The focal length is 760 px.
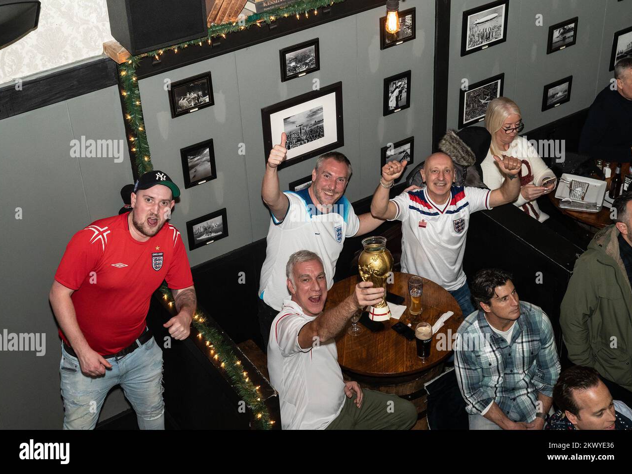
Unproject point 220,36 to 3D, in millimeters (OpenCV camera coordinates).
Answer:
(-587, -1226, 4665)

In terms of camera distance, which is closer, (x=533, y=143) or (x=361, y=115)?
(x=361, y=115)

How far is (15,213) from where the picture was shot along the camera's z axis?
4349 millimetres

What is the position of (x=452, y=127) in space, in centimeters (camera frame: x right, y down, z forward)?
(111, -89, 617)

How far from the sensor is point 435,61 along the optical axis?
5792 mm

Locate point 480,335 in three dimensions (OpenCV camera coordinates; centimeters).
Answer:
(92, 56, 428)

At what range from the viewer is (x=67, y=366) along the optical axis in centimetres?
418

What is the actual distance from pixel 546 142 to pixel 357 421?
11.9 ft

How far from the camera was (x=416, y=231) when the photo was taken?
502cm

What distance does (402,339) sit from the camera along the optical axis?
15.2 ft

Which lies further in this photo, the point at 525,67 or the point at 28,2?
the point at 525,67

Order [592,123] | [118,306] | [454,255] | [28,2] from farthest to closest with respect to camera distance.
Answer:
[592,123] > [454,255] > [118,306] > [28,2]

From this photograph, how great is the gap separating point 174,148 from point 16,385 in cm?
180

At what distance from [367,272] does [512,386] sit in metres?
1.48

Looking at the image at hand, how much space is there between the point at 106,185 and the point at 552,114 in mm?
4154

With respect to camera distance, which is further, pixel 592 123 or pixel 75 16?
pixel 592 123

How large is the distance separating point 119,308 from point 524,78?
13.4 ft

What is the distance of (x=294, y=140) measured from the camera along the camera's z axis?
17.4 feet

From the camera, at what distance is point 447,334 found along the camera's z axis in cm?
464

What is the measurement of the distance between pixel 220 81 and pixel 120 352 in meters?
1.79

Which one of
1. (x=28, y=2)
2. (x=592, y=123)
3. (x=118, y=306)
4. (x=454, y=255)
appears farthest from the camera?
(x=592, y=123)

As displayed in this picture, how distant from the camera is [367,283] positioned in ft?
10.4

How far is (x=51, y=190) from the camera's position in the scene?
4.43 m
